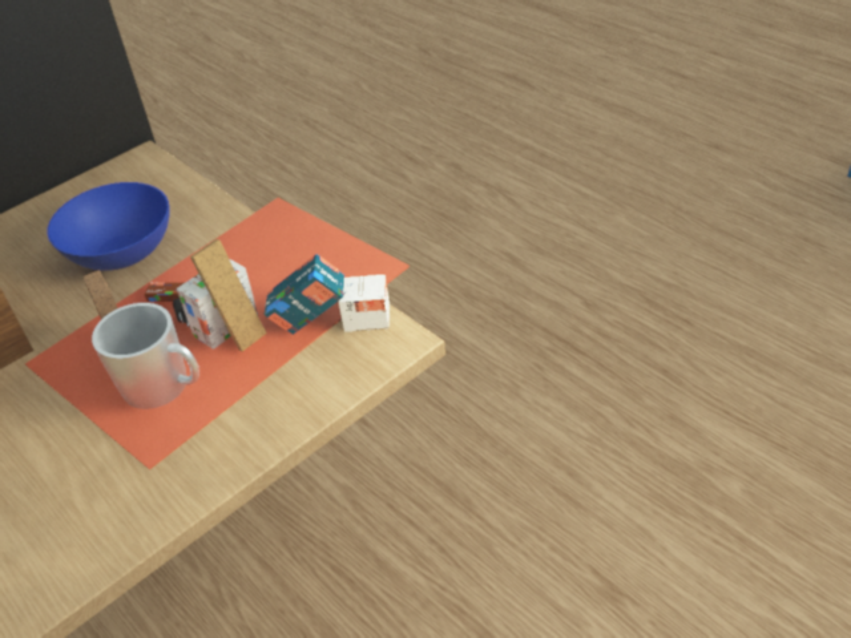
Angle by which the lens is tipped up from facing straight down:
47°
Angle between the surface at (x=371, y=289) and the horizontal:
0°
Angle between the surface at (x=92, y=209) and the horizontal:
63°
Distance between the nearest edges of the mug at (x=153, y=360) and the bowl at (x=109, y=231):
16.2 centimetres
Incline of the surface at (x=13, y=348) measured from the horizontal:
90°
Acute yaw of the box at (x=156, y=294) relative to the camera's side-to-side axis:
6°
